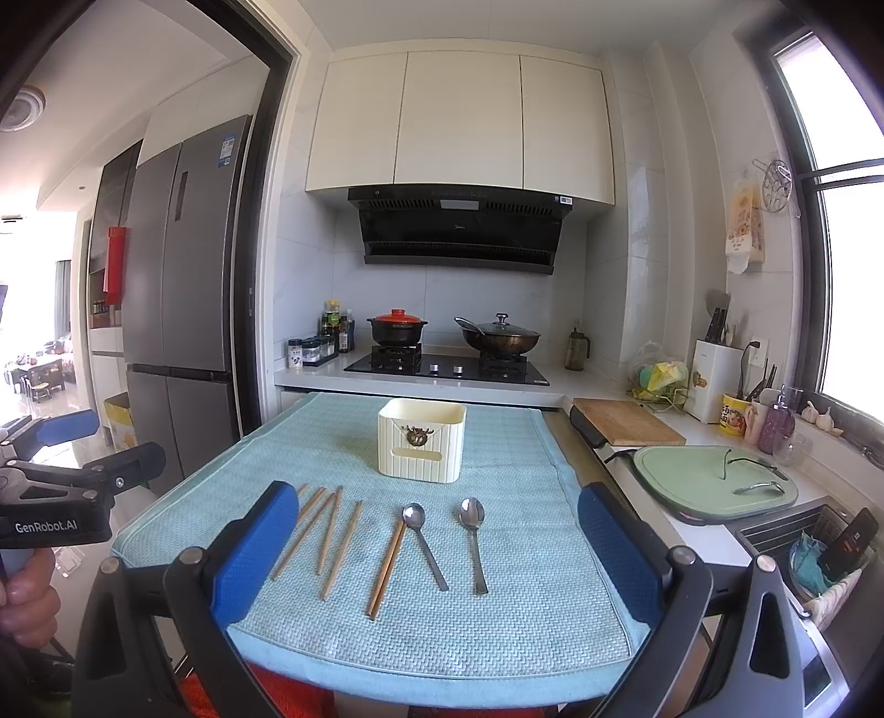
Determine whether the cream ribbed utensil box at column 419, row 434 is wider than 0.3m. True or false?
false

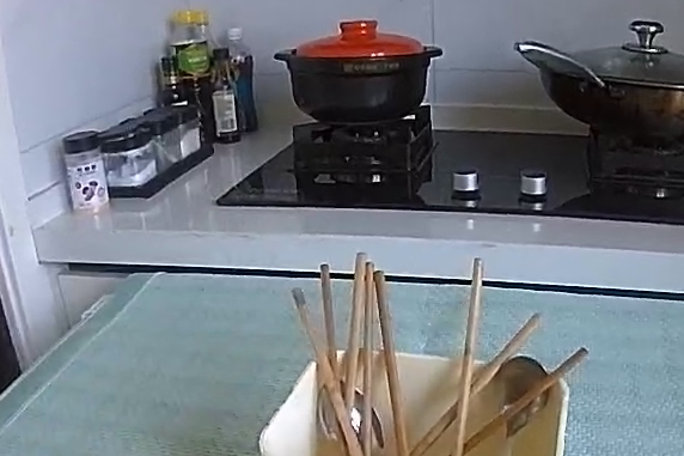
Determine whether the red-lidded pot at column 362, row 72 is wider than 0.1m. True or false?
true

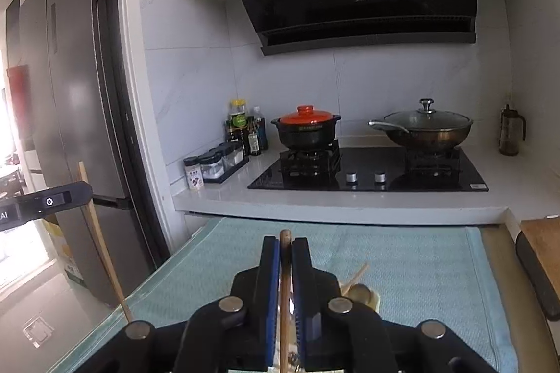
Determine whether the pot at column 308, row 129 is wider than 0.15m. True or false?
true

